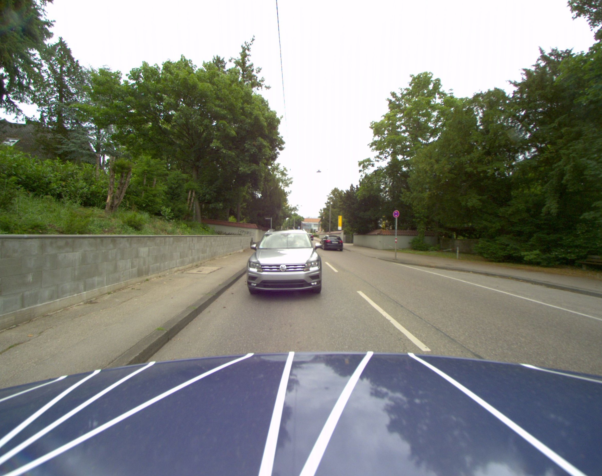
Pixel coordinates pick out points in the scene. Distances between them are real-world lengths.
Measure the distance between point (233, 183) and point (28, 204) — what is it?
1490cm

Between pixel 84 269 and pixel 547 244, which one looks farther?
pixel 547 244

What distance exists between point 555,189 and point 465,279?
6.17 metres

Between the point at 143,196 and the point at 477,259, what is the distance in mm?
20061

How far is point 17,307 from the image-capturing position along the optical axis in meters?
3.14

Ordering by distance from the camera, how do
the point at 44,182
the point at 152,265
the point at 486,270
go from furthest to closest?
the point at 486,270, the point at 44,182, the point at 152,265

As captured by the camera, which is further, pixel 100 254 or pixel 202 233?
pixel 202 233

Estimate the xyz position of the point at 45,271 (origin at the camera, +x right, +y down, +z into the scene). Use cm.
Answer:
(-404, 53, 351)

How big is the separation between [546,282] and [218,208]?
1842cm

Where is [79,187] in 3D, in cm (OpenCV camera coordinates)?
(-788, -180, 793)

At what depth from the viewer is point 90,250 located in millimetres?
4327

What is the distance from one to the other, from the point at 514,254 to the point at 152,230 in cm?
1728

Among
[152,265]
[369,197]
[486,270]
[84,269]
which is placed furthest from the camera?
[369,197]

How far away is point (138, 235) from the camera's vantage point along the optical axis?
7.78m

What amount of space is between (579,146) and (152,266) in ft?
51.3

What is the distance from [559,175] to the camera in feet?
31.4

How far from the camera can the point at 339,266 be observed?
1124 centimetres

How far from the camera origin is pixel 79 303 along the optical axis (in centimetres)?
411

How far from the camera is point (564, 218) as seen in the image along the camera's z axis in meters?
12.3

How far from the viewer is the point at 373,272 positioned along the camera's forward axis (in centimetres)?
985

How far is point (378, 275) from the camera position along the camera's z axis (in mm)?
9023

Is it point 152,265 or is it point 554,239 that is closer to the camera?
point 152,265

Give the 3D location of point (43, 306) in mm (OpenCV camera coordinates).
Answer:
(-4045, 1066, 3488)
